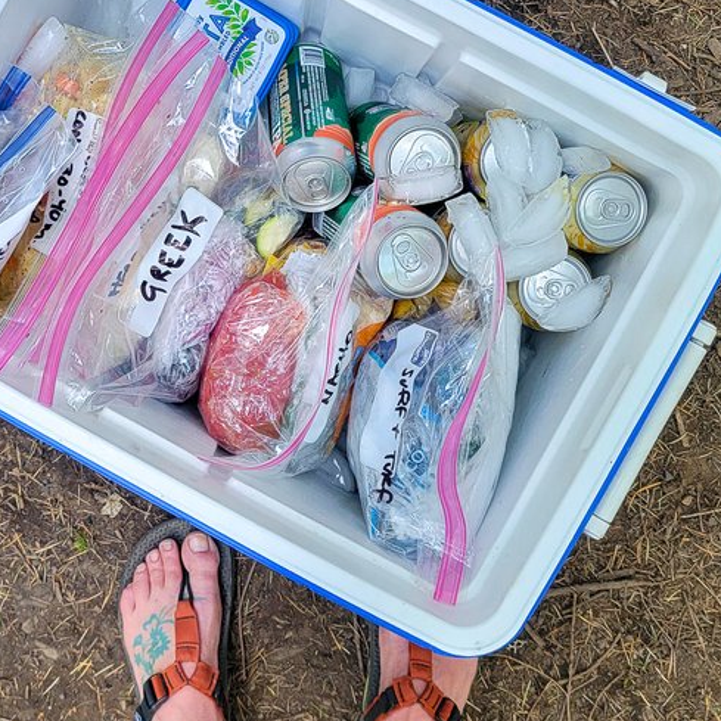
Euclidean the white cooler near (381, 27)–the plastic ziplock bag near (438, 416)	28cm
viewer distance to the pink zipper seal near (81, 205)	77cm
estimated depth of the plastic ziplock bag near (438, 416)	78cm
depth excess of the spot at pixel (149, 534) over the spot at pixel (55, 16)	17cm
